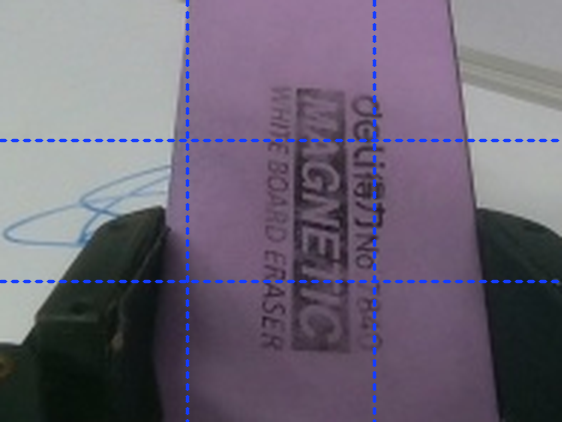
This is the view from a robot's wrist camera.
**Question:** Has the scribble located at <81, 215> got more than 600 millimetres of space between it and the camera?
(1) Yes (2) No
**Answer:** (2) No

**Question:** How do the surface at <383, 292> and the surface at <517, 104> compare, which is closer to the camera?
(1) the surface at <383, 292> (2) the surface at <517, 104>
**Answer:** (1) the surface at <383, 292>

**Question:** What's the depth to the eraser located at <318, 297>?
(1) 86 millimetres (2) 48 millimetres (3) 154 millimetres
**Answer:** (1) 86 millimetres

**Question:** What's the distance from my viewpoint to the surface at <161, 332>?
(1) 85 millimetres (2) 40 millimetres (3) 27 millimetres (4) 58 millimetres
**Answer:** (1) 85 millimetres

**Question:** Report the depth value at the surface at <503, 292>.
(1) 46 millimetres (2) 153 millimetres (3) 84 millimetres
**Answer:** (3) 84 millimetres

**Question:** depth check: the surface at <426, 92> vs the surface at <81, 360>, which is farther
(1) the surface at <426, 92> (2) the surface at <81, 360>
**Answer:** (1) the surface at <426, 92>

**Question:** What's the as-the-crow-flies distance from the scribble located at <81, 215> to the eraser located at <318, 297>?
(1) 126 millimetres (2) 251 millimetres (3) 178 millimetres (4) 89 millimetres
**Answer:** (3) 178 millimetres

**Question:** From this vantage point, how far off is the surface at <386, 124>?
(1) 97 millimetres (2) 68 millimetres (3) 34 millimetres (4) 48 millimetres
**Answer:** (1) 97 millimetres

